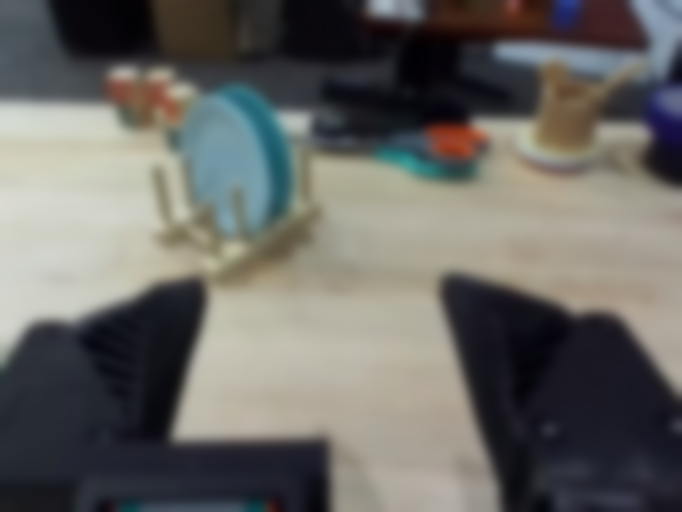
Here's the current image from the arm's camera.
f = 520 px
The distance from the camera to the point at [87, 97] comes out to 271.9 centimetres.
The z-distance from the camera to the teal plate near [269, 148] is 38.7 centimetres.
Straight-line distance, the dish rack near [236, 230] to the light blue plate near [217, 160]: 6.1 centimetres.
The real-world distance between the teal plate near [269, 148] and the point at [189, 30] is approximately 306.7 centimetres.
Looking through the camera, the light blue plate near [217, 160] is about 41.8 centimetres away.
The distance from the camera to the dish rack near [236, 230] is 40.8 centimetres.
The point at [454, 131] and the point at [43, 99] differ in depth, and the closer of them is the point at [454, 131].
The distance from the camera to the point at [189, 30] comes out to 304.8 centimetres.
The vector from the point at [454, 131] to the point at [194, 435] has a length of 40.6 centimetres.
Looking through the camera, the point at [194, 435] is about 30.9 centimetres away.
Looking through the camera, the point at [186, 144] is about 43.1 centimetres away.
